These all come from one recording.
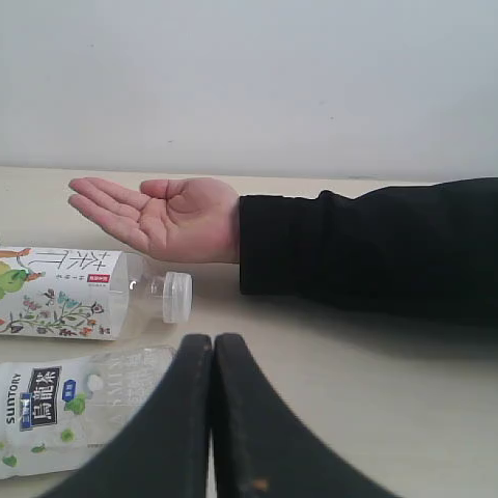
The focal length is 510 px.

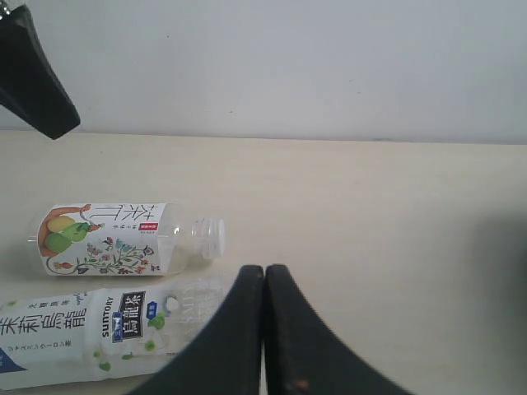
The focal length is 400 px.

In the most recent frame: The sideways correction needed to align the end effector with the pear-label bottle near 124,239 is 12cm left.
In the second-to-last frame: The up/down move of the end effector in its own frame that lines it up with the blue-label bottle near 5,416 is 12cm down.
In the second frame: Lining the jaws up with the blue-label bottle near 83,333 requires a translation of 12cm left and 12cm down.
